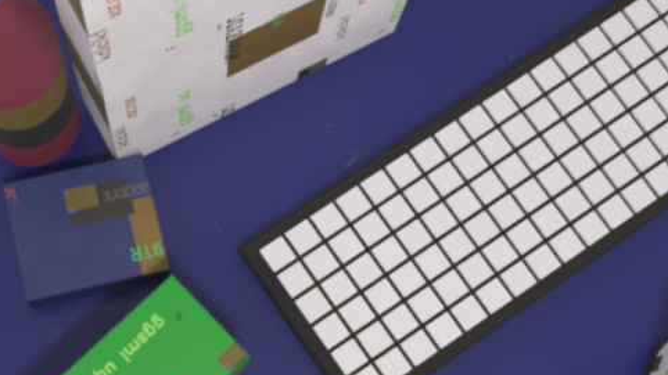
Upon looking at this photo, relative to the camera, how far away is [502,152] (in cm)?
78.2

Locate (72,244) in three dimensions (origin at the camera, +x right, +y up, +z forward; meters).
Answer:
(-0.155, -0.034, 0.727)

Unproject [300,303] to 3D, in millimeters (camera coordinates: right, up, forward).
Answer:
(-20, -70, 744)

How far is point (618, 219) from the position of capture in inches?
30.68

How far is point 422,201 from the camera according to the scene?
769mm

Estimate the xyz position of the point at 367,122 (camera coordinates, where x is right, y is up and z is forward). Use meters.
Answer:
(0.022, 0.042, 0.796)

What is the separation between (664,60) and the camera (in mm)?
809

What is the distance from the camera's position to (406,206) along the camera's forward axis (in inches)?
30.18

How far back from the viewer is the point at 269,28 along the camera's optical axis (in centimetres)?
67.5

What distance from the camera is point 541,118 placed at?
790 millimetres

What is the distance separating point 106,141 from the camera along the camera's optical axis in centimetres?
77.0

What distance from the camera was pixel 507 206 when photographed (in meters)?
0.774
